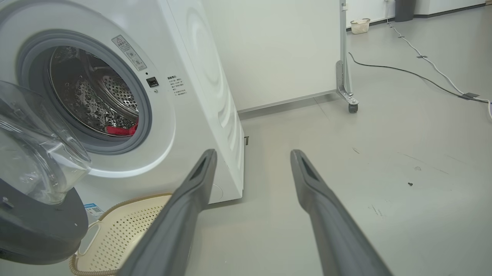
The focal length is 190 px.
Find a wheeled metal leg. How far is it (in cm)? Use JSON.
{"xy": [346, 94], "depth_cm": 96.9}
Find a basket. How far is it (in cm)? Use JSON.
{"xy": [123, 223], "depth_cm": 59.8}
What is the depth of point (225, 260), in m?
0.498
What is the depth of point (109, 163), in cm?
55.1
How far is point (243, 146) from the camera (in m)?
0.909
